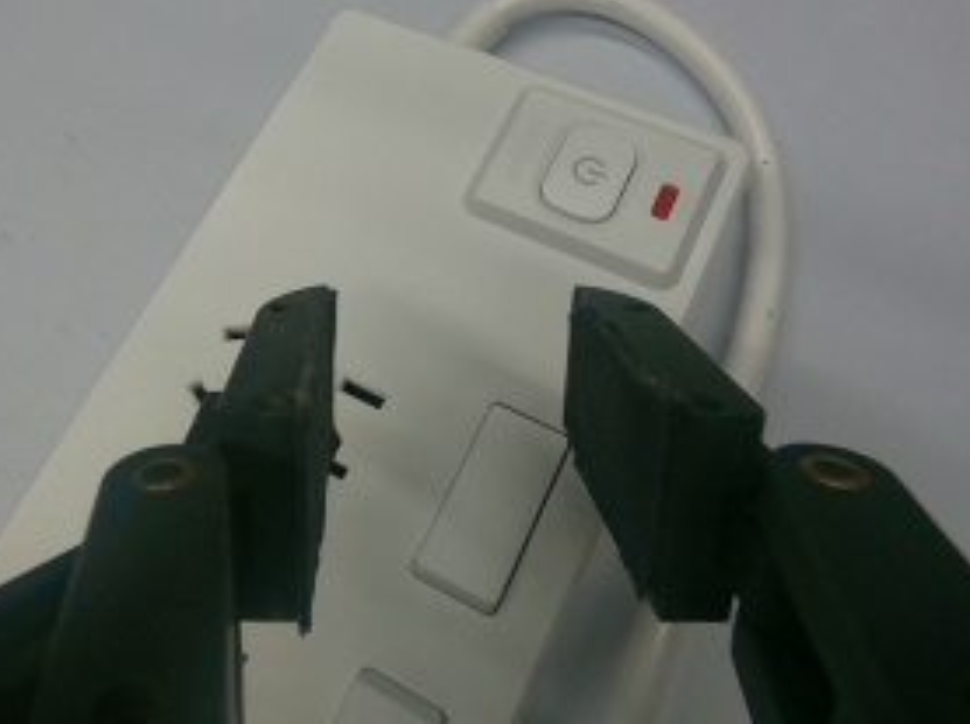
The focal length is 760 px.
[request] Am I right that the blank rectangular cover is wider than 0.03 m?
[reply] nope
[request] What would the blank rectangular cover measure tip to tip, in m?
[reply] Taking its longest dimension, the blank rectangular cover measures about 0.029 m.
